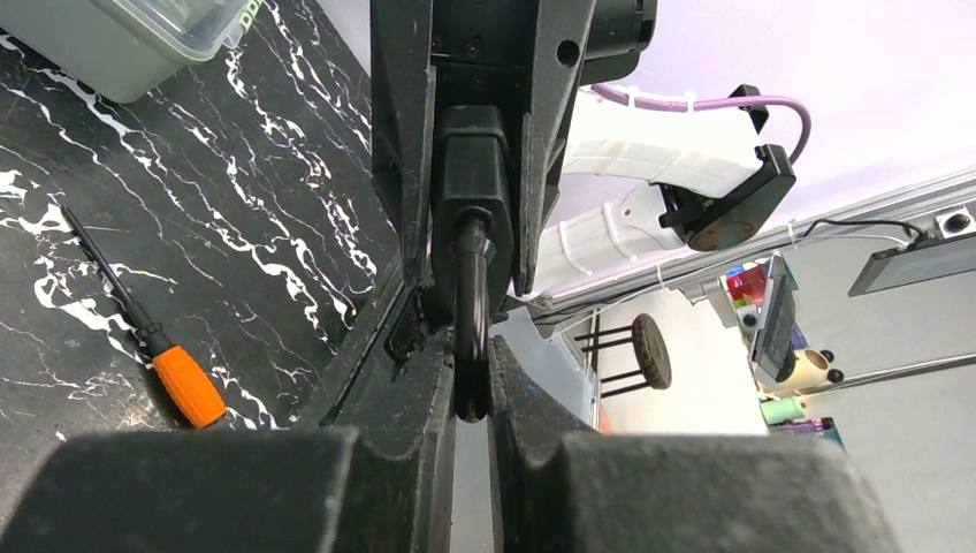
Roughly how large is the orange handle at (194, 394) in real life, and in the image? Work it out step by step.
Real size ≈ 6.1 cm
Endpoints: (165, 352), (213, 421)
Size in the image = √((213 - 165)² + (421 - 352)²) = 84 px
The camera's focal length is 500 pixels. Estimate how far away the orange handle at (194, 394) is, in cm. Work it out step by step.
Depth = focal length · real size / size in the image = 500 · 6.1 / 84 = 36.3 cm
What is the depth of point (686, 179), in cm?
39.7
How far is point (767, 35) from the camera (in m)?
0.636
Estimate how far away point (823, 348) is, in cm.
271.4
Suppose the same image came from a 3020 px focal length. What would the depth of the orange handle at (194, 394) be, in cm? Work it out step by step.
Depth = focal length · real size / size in the image = 3020 · 6.1 / 84 = 219.3 cm
